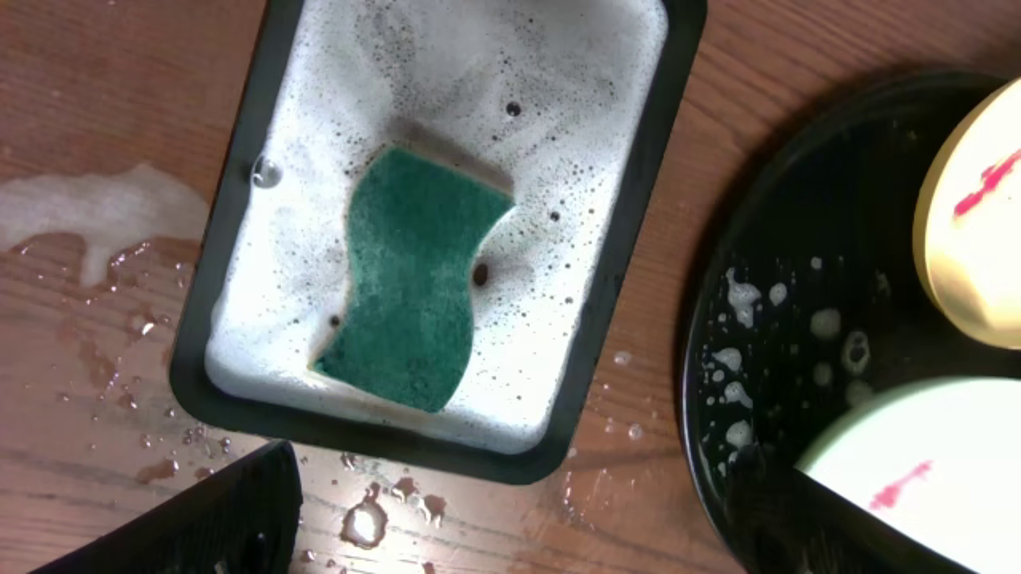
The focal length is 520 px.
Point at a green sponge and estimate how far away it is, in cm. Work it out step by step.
Position in the image: (423, 212)
Endpoints: (378, 394), (440, 167)
Span in pixels = √((440 − 378)² + (394 − 167)²) = 235 px
Actual span ≈ 11.2 cm
Depth = focal length × actual span / span in pixels = 520 × 11.2 / 235 = 24.8 cm
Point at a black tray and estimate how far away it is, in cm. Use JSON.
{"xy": [243, 415], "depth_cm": 23.9}
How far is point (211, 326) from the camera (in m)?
0.242
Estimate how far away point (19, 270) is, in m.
0.232
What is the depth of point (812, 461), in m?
0.332
